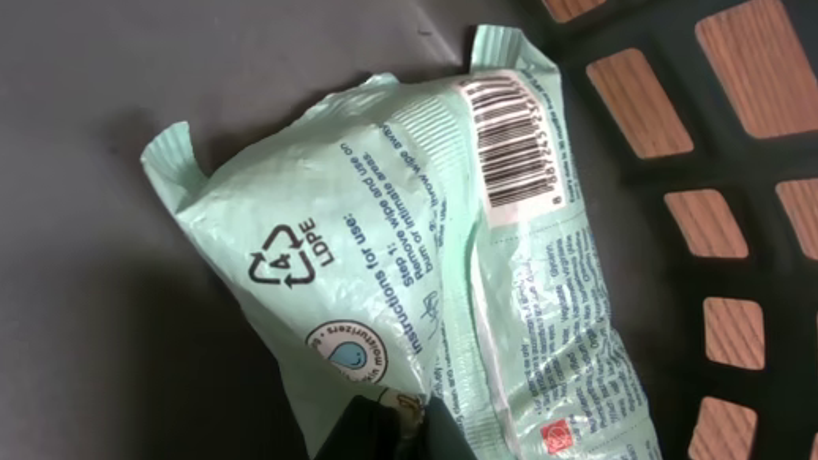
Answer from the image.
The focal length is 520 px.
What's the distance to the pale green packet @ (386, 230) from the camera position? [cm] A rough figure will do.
8 centimeters.
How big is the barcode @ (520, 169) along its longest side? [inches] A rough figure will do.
That's around 1 inch.
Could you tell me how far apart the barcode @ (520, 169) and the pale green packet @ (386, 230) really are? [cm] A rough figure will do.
Estimated: 3 centimeters.
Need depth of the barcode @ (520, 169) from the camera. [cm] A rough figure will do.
Estimated at 10 centimeters.
